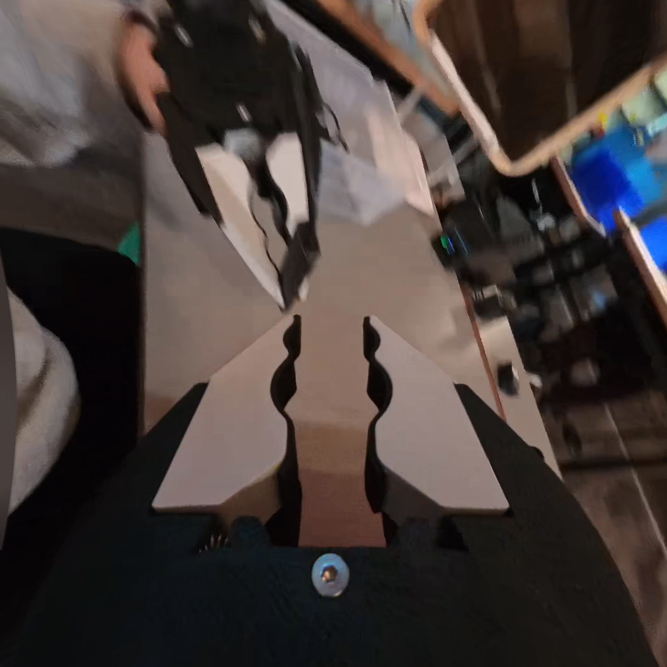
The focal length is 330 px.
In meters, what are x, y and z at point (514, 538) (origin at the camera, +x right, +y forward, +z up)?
(0.032, 0.057, -0.037)

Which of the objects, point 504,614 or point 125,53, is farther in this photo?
point 125,53

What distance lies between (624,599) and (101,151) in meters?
1.402

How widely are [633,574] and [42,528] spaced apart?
349.3 cm

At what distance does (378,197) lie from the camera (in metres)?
0.497

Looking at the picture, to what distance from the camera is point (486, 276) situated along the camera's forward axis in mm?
753

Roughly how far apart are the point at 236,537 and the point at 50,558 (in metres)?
0.363

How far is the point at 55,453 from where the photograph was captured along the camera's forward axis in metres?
0.285

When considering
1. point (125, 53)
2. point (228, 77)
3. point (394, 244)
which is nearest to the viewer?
point (228, 77)

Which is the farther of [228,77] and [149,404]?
[149,404]

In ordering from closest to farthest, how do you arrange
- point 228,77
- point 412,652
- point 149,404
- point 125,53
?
point 412,652
point 228,77
point 125,53
point 149,404

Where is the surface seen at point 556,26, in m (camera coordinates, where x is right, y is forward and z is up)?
(0.343, 0.527, 0.470)

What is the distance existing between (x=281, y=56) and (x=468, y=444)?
22.8 centimetres

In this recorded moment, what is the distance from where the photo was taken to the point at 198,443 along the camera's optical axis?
0.248 ft

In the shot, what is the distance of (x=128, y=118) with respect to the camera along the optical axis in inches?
9.73

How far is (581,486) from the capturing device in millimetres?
2282

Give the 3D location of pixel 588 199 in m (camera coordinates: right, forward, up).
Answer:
(1.280, 1.675, 0.664)

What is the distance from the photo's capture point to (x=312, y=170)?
0.715 ft

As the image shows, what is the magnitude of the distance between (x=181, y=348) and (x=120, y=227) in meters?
0.923

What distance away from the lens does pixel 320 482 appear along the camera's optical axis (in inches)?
13.22

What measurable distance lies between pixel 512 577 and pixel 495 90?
2.407ft

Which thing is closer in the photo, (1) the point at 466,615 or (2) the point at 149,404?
(1) the point at 466,615

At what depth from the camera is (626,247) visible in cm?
149.4
